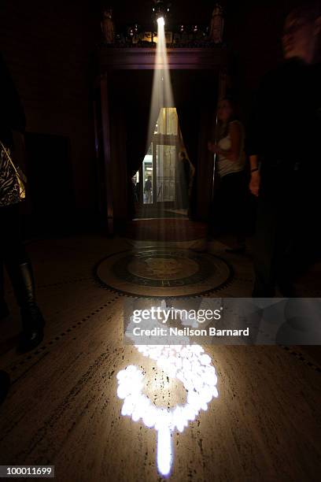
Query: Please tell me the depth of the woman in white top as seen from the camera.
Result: 2.98 meters
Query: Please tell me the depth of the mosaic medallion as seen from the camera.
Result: 2.65 meters
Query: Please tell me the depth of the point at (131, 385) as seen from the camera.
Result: 1.45 meters
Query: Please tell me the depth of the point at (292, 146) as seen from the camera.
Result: 1.59 meters
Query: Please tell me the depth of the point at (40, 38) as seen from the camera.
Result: 3.69 meters
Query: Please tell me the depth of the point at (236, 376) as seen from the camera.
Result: 1.50 meters
